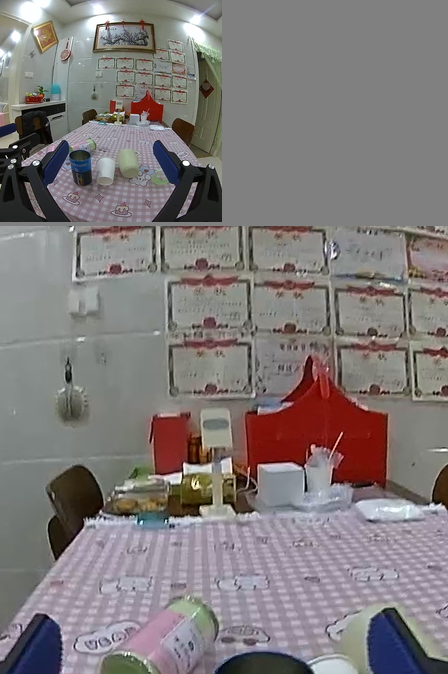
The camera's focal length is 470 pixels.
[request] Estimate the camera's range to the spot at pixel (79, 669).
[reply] 0.4 m
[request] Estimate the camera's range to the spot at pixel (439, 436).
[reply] 1.5 m
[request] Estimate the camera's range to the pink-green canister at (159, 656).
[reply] 0.4 m
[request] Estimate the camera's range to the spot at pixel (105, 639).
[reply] 0.5 m
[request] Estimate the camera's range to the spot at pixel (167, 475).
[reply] 1.3 m
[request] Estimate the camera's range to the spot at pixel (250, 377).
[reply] 1.5 m
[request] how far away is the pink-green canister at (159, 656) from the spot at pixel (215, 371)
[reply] 1.2 m
